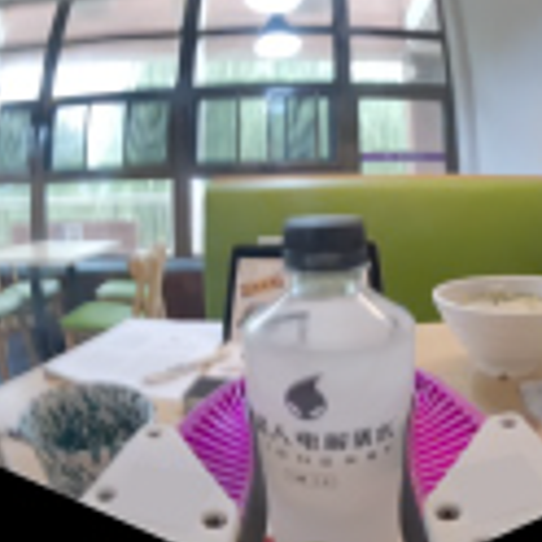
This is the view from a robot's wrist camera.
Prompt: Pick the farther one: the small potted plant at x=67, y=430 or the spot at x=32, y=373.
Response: The spot at x=32, y=373

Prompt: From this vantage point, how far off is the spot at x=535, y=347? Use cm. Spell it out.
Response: Thirty-two centimetres

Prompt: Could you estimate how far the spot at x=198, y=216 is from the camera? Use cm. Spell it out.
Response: Three hundred eleven centimetres

